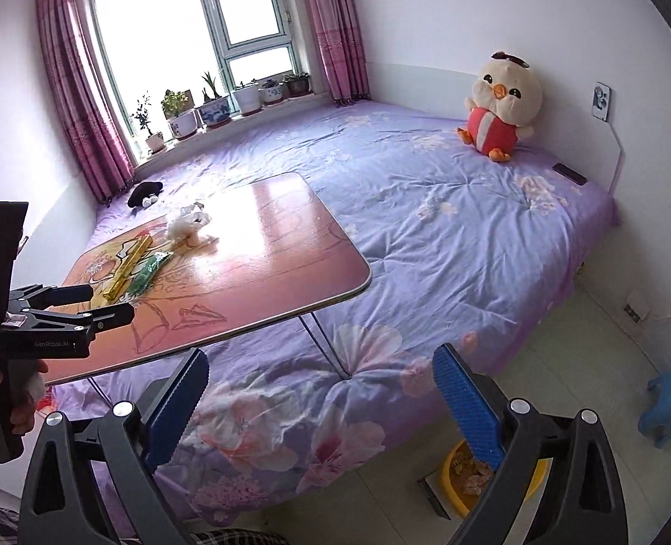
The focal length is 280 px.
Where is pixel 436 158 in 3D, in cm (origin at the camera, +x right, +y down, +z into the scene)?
(42.5, -47.2, 106.0)

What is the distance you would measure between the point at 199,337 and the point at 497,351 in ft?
1.730

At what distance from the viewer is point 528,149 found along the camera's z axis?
98.2 centimetres

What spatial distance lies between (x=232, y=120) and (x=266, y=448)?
1.916 meters

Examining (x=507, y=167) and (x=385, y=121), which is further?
(x=385, y=121)

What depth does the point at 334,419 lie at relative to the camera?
0.423 metres

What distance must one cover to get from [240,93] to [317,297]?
189.1cm

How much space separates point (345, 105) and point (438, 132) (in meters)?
0.897

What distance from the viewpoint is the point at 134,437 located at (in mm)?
58

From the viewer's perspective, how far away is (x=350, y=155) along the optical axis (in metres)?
1.221

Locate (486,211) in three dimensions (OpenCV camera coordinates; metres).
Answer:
(0.461, -0.184, 0.762)

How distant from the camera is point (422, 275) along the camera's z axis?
61.4 cm

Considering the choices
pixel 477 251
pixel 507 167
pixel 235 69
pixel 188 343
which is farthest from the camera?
pixel 235 69

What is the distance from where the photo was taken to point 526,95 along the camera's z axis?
740 millimetres

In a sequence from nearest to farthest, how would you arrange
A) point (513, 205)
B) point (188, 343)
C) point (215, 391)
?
point (188, 343), point (215, 391), point (513, 205)

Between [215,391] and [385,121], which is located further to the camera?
[385,121]

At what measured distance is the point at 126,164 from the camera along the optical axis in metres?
1.341

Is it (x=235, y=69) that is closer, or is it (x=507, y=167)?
(x=507, y=167)

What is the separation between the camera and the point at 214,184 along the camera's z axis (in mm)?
1248

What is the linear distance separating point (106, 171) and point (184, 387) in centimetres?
191.3

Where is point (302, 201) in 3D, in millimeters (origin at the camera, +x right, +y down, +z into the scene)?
(-52, -114, 443)

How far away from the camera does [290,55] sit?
1.685 metres

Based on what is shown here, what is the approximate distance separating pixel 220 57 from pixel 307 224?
6.353ft
